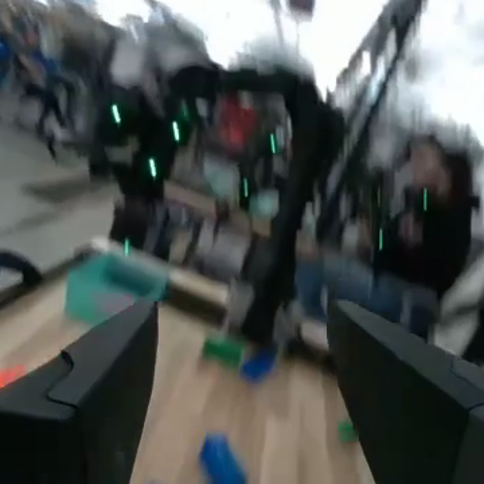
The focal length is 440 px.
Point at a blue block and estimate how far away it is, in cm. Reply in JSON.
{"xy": [257, 367], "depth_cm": 69.4}
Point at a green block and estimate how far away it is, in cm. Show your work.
Location: (222, 348)
Edges: (203, 344), (243, 357)
Size in the image = √((243 - 203)² + (357 - 344)²) = 42 px
True size ≈ 6.9 cm
Distance from the camera = focal length × true size / size in the image = 440 × 6.9 / 42 = 72.3 cm
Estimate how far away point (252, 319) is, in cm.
81.1
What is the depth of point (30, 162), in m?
5.042
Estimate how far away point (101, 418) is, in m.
0.064
